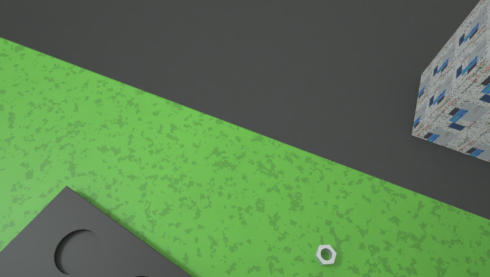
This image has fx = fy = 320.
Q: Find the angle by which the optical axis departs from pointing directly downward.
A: 30°
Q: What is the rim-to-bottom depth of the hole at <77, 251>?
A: 4 millimeters
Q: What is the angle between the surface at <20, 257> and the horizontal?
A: 0°
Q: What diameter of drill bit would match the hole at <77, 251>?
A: 30 millimeters
